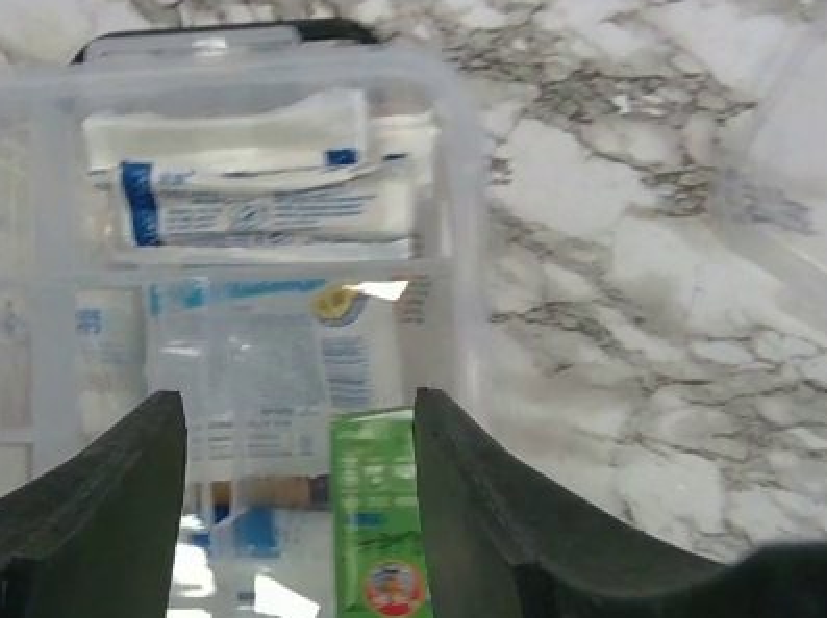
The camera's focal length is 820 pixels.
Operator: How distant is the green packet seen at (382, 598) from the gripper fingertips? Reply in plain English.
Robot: The Euclidean distance from the gripper fingertips to the green packet is 0.09 m.
